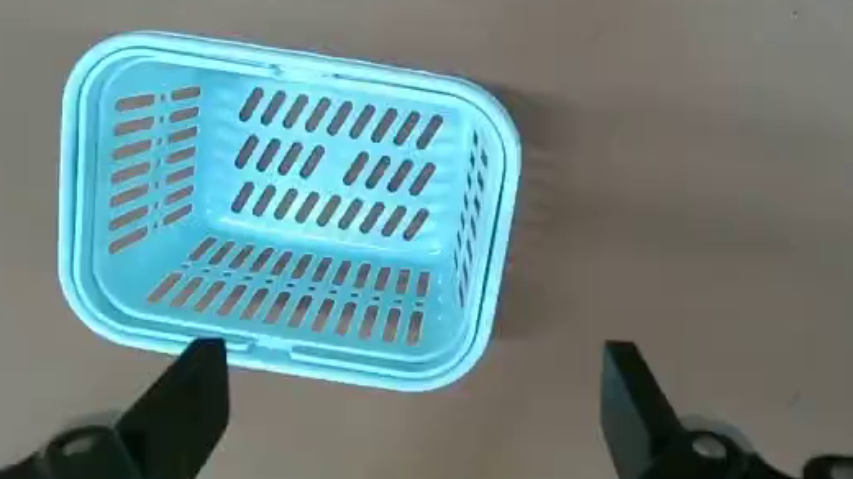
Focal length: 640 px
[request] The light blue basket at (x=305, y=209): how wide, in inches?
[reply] 12.5 in
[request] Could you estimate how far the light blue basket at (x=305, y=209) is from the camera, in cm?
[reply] 63.5 cm
